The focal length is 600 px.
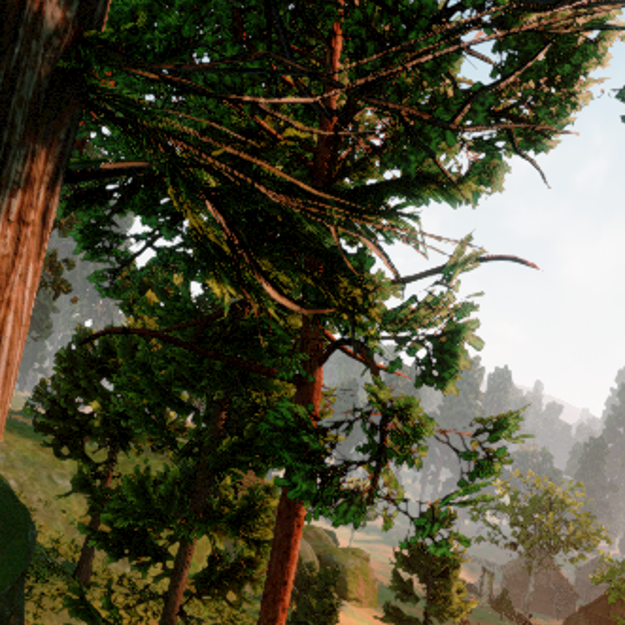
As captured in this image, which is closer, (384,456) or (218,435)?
(384,456)

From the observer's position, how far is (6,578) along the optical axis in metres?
16.2

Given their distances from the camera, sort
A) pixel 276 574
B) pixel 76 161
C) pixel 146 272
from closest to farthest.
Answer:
1. pixel 76 161
2. pixel 276 574
3. pixel 146 272

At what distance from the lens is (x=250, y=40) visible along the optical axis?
13753mm

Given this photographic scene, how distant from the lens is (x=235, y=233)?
7.24m

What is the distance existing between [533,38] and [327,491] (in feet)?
23.4

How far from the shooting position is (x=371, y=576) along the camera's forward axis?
54956 mm

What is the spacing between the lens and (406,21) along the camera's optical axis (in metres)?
9.29

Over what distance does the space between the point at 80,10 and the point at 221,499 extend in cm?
1234

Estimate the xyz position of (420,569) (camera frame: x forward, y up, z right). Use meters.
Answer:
(39.12, -17.31, 7.09)

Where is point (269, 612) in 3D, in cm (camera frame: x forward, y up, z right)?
(1143, -612, -89)

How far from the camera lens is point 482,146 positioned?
11.6m

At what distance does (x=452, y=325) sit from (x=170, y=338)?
16.3 ft

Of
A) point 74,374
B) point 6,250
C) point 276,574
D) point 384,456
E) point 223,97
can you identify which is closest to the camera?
point 223,97

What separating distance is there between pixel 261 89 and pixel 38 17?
245 inches

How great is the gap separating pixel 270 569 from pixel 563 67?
9811mm

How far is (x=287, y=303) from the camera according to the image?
7.94 m

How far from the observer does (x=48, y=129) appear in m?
5.41

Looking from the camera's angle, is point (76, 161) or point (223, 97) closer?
point (223, 97)

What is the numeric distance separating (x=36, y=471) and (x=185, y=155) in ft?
119

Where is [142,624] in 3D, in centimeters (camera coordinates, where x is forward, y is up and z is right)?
(2516, -1434, -782)

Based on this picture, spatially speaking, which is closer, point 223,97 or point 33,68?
point 223,97

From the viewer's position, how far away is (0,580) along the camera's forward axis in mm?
15986
